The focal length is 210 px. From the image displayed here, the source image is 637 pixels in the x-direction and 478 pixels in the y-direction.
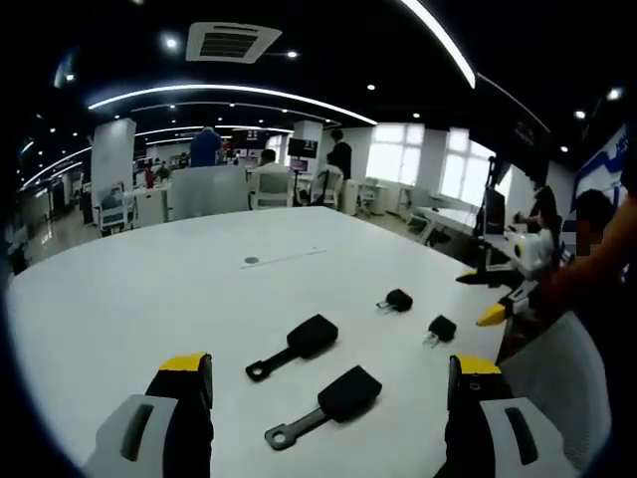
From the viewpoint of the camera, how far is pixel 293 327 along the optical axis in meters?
0.344

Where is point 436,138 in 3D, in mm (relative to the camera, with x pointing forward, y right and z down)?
(3557, 2305, -2492)

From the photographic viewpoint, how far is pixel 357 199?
162.37 inches

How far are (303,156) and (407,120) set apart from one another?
269.4 centimetres

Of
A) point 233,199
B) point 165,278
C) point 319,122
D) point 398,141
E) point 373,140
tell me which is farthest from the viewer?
point 319,122

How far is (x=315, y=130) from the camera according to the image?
5366 millimetres

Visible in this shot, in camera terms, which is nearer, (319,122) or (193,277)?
(193,277)

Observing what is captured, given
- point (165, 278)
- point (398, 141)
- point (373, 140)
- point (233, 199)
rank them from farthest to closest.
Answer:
point (373, 140) > point (398, 141) > point (233, 199) > point (165, 278)

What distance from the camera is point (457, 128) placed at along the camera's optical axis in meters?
3.160

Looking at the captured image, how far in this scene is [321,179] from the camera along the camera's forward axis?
287.3 centimetres

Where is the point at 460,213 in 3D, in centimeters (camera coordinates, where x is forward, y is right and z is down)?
(237.6, 176.1, -56.4)

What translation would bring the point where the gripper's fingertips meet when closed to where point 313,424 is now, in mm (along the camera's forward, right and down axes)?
(72, -21, 139)

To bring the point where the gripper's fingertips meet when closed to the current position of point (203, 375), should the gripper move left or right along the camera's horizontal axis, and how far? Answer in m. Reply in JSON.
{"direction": "left", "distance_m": 0.060}

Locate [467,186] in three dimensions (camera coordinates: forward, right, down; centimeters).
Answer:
(334.3, 274.5, -136.6)

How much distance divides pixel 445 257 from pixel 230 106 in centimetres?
557.5

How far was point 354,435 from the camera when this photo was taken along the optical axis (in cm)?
17.8

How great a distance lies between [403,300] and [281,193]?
8.322ft

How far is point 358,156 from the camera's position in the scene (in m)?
5.301

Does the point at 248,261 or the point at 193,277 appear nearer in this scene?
the point at 193,277

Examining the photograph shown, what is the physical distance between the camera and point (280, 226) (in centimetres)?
84.2

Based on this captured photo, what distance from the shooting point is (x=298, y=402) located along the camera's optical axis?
0.215 meters

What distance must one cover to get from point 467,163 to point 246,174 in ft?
13.442

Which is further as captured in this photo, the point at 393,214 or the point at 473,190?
the point at 393,214

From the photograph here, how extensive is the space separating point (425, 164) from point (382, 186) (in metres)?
1.096

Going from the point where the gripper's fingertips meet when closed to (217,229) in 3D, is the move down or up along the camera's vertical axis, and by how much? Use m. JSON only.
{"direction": "up", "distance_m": 0.161}

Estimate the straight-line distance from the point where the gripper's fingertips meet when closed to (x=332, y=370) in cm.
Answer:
18.7

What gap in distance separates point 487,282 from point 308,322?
1.073ft
